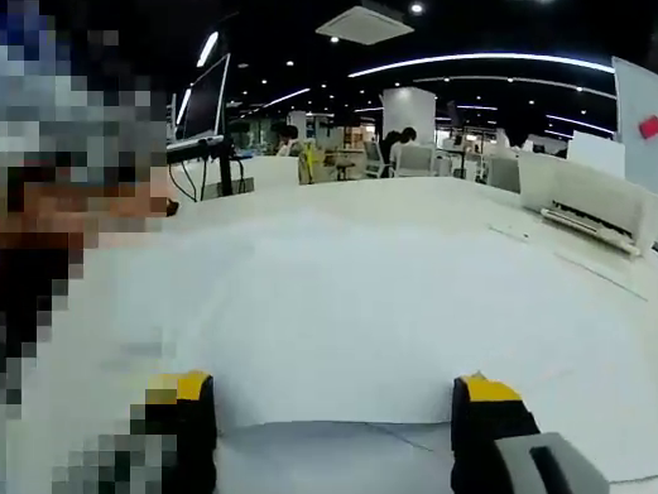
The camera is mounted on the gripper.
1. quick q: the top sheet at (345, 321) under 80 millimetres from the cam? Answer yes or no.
No
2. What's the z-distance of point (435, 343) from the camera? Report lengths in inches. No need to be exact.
Roughly 6 inches from the viewpoint.
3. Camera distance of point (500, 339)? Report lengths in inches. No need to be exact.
It's 5 inches away.
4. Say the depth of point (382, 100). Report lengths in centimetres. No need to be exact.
Around 546 centimetres.
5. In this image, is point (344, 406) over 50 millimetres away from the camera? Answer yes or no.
Yes
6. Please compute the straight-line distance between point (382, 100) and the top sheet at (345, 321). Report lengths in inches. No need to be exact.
About 254 inches.
